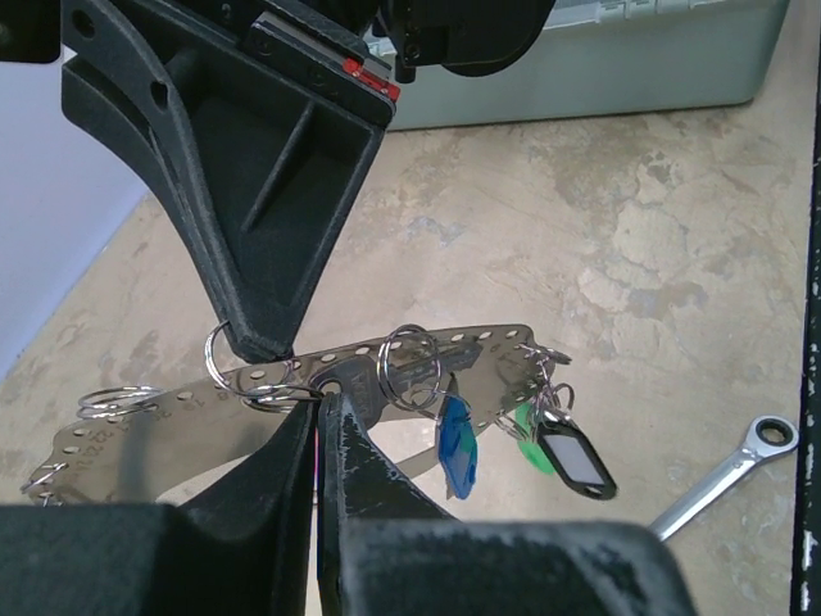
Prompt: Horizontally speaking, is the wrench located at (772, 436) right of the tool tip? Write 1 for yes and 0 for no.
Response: 1

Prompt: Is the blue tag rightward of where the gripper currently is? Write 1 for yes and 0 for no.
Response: 1

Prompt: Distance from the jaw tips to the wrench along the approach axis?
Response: Approximately 7 cm.

